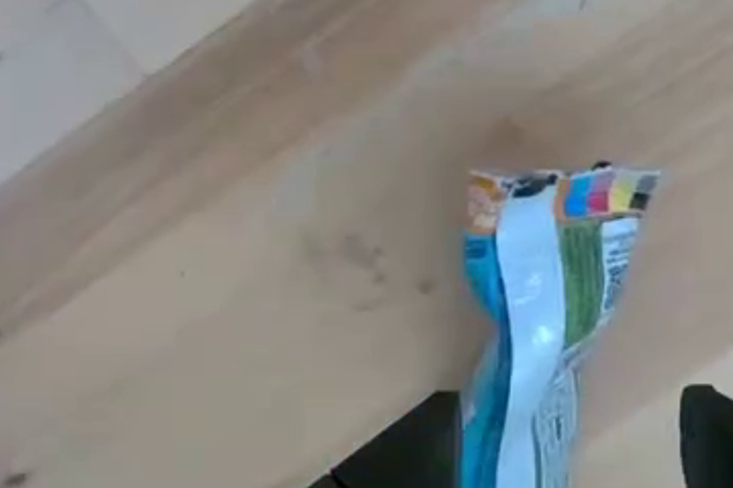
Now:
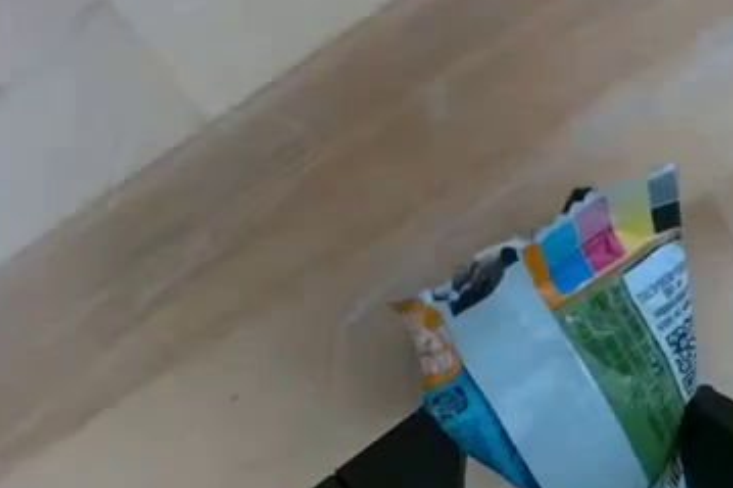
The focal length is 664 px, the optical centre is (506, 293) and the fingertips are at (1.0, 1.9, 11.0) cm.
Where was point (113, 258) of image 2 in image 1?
[90, 172]
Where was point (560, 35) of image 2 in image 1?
[394, 8]
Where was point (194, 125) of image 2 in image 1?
[139, 78]
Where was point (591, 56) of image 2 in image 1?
[419, 22]
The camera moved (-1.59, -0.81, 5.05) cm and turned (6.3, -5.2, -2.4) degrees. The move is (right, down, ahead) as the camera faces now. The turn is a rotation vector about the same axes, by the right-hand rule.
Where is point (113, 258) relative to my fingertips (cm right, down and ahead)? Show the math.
In image 1: (90, 172)
Lens distortion: small
With the camera's turn undone = (90, 172) rotated by (-6.3, 5.2, 2.4) degrees = (178, 235)
Parallax in x = 178 - 113 = 65 px
Pixels from centre = 178 - 506 = -328 px
Depth = (focal length * move right - pixels from centre * move ahead) / parallax = (664 * (-1.59) - (-328) * 5.05) / 65 = (-1055.76 - (-1656.4)) / 65 = 600.64 / 65 = 9.2 cm
Right of the camera = (x - centre x) * depth / focal length = (113 - 506) * 9.2 / 664 = -5.4 cm
Down from the camera = (y - centre y) * depth / focal length = (258 - 293) * 9.2 / 664 = -0.5 cm
From the fingertips = (right, down, depth) - fingertips = (-5.4, -0.5, 9.2) - (1.0, 1.9, 11.0) = (-6.4, -2.4, -1.8) cm
Would closing now pinch that exact spot? no
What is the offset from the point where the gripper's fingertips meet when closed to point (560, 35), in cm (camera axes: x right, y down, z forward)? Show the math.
In image 1: (394, 8)
Lens distortion: small
With the camera's turn undone = (394, 8) rotated by (-6.3, 5.2, 2.4) degrees = (468, 90)
Parallax in x = 468 - 560 = -92 px
Pixels from centre = 468 - 506 = -38 px
Depth = (focal length * move right - pixels from centre * move ahead) / parallax = (664 * (-1.59) - (-38) * 5.05) / (-92) = (-1055.76 - (-191.9)) / (-92) = -863.86 / (-92) = 9.4 cm
Right of the camera = (x - centre x) * depth / focal length = (560 - 506) * 9.4 / 664 = 0.8 cm
Down from the camera = (y - centre y) * depth / focal length = (35 - 293) * 9.4 / 664 = -3.7 cm
From the fingertips = (right, down, depth) - fingertips = (0.8, -3.7, 9.4) - (1.0, 1.9, 11.0) = (-0.2, -5.6, -1.6) cm
Would closing now pinch that exact spot? no
